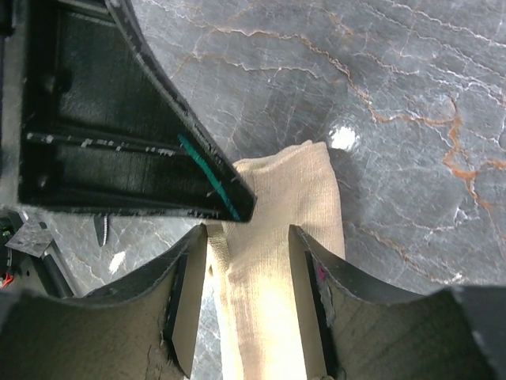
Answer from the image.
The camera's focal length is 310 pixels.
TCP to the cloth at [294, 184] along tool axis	30 millimeters
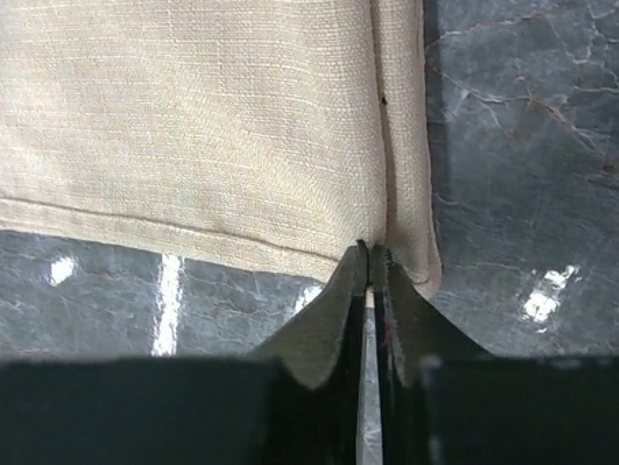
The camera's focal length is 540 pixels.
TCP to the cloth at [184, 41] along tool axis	57 millimeters
